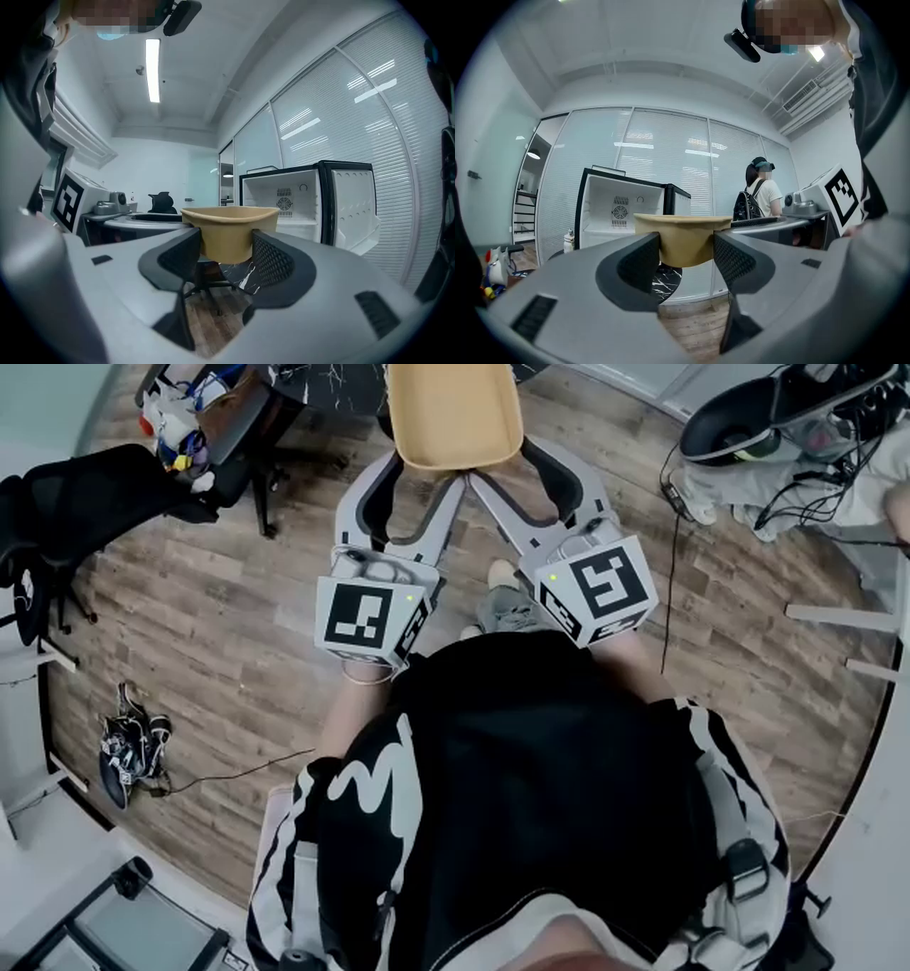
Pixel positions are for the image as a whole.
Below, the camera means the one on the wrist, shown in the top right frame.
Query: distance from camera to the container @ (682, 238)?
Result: It's about 0.08 m away.
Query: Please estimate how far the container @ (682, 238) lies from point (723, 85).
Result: The distance is about 2.80 m.
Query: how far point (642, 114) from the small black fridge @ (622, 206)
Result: My estimate is 1.28 m.
